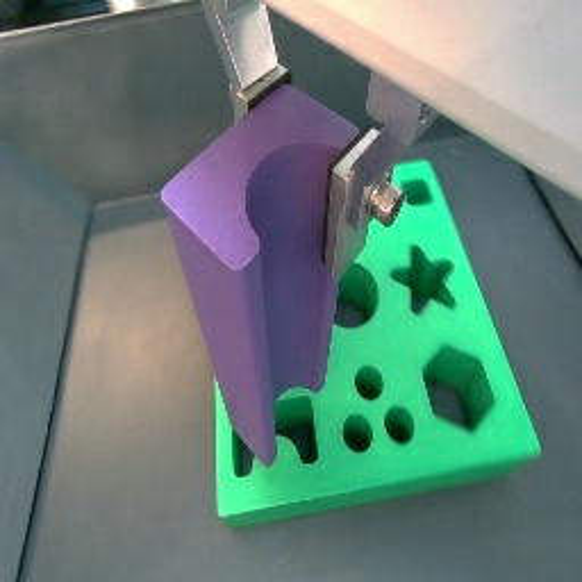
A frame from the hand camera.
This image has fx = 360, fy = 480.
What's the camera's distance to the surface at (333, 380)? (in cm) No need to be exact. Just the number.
28
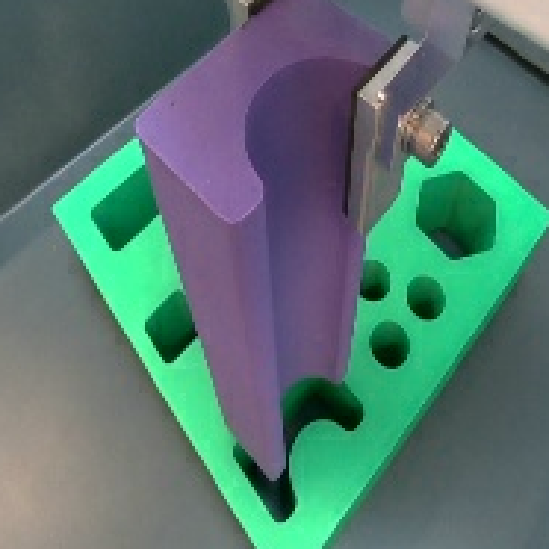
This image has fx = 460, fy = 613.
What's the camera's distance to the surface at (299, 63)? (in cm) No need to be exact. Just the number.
12
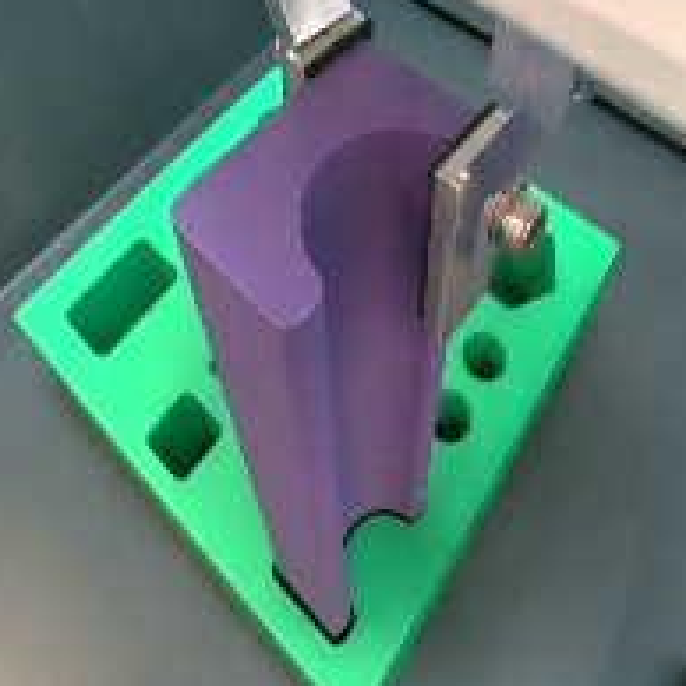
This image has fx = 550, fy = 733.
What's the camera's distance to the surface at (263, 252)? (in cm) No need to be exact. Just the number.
11
